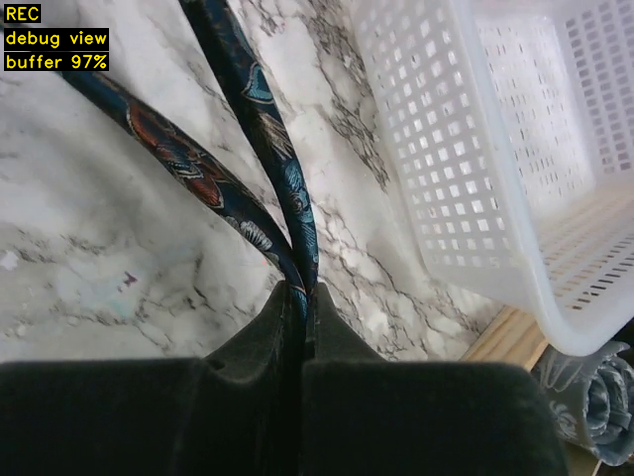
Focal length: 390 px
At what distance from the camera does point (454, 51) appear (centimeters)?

16.6 cm

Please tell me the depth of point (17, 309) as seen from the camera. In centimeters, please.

16.0 cm

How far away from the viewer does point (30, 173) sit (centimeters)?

16.7 cm

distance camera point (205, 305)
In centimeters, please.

19.9 cm

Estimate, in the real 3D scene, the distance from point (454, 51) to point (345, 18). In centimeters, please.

13.1 cm

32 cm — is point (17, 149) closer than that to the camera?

yep

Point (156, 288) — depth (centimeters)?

18.8 cm

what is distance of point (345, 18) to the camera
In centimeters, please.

26.8 cm

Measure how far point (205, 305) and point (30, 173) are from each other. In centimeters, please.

9.7 cm

